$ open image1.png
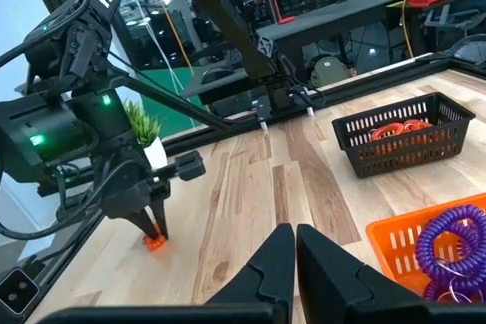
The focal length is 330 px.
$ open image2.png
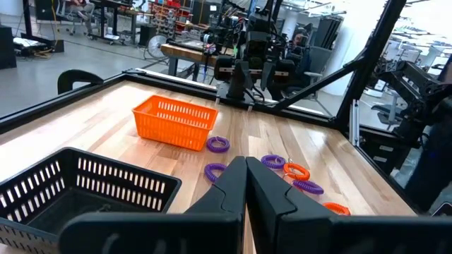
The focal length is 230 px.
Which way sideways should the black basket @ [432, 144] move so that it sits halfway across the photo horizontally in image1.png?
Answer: left
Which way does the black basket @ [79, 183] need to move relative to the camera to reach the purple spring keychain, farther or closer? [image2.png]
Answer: farther
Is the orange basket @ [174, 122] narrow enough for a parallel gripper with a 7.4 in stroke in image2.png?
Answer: yes
